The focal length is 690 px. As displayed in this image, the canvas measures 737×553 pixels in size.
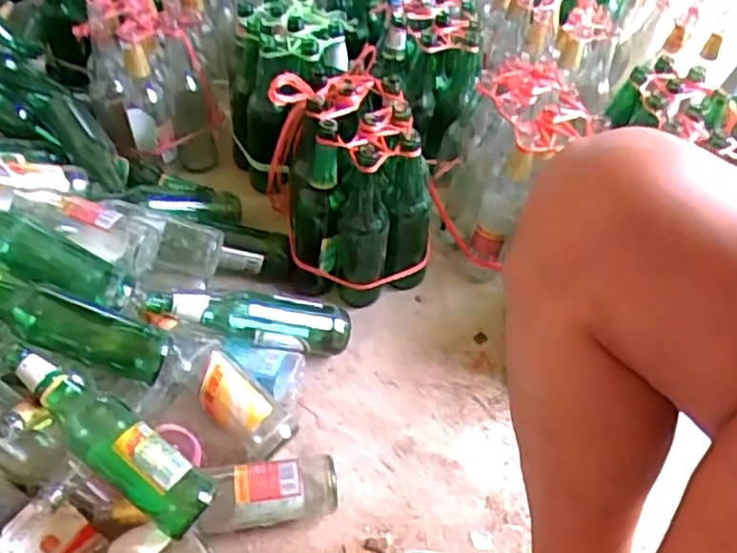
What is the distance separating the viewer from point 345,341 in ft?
3.072

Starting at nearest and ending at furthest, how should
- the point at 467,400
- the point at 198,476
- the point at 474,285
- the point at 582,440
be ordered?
1. the point at 582,440
2. the point at 198,476
3. the point at 467,400
4. the point at 474,285

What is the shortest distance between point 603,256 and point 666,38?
0.962 meters

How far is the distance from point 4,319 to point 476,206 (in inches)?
26.17

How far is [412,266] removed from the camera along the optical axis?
1.014 meters

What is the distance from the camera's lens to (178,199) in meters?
1.025

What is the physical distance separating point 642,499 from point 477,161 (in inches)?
26.23

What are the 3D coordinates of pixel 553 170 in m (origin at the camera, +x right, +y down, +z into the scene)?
(0.103, -0.059, 0.381)

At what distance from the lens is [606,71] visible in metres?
1.178

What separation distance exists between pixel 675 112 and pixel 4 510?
38.20 inches

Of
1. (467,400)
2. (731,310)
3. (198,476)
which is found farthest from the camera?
(467,400)

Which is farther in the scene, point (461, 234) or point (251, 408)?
point (461, 234)

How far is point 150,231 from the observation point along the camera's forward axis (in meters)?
0.869

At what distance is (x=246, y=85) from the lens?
1087mm

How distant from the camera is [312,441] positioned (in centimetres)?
86.6

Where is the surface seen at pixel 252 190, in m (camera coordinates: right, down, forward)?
(-0.201, -0.149, 1.190)

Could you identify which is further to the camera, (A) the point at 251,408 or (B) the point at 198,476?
(A) the point at 251,408

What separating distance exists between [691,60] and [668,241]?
0.946 m

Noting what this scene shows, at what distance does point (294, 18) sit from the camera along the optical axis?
3.353ft

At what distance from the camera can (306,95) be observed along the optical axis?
0.913 metres

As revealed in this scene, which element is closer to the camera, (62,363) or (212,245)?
(62,363)

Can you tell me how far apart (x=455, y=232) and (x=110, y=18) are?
646 millimetres

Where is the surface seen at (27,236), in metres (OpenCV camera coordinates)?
(-0.392, -0.045, 0.790)
